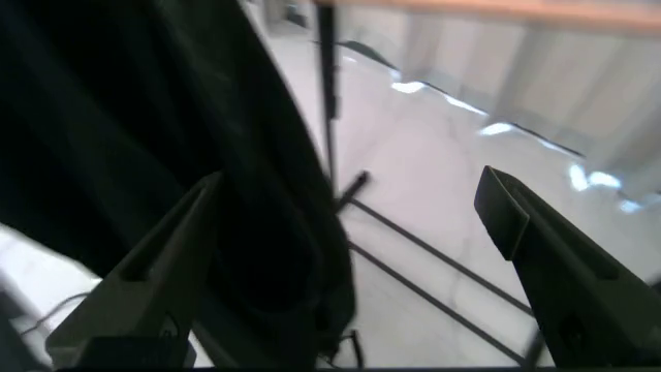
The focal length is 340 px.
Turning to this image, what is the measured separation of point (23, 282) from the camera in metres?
1.10

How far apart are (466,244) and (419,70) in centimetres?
79.7

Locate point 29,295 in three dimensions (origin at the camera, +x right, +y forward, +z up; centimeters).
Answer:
(-97.8, 107.5, -34.2)

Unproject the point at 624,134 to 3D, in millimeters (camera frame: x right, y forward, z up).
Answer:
(940, 1063, 176)

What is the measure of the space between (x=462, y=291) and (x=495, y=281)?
11.2 cm

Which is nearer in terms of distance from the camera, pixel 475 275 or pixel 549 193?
pixel 475 275

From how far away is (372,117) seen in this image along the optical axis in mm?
1450

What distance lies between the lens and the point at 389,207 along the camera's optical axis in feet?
3.95

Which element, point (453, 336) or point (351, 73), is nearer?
point (453, 336)

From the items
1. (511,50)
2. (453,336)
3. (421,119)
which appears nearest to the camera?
(453,336)

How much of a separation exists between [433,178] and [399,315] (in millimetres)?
529

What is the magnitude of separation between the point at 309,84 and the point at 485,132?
31.99 inches

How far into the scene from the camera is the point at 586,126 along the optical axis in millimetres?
1194

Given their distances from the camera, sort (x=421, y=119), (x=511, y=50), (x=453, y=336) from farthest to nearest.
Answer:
1. (x=421, y=119)
2. (x=511, y=50)
3. (x=453, y=336)

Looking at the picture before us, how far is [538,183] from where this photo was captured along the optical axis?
1.24 m

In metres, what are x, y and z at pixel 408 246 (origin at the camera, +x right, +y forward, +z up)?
(0.259, 1.115, -0.189)

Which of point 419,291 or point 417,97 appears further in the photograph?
point 417,97

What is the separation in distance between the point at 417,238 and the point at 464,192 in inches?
10.45

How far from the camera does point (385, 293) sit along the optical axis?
3.387 feet

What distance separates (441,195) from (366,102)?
553 millimetres

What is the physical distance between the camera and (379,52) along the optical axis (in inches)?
64.37

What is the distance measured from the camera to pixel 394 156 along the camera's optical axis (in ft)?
4.36

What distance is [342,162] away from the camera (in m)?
1.32
